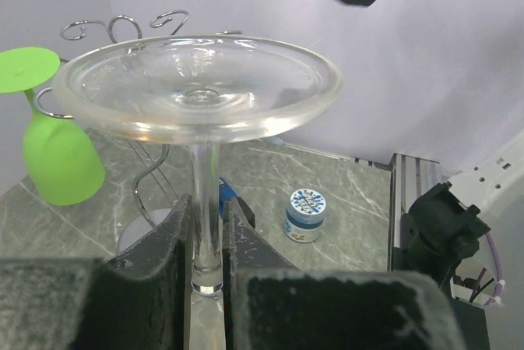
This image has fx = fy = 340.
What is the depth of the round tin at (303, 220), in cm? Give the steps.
True size ≈ 9.1 cm
Endpoints: (298, 242), (311, 189)
Size in the image = sqrt((311 - 298)^2 + (242 - 189)^2) = 55 px
Depth = focal length * true size / size in the image = 340 * 9.1 / 55 = 56.3 cm
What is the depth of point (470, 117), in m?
0.650
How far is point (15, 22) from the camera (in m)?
0.589
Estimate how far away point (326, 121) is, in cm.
76.8
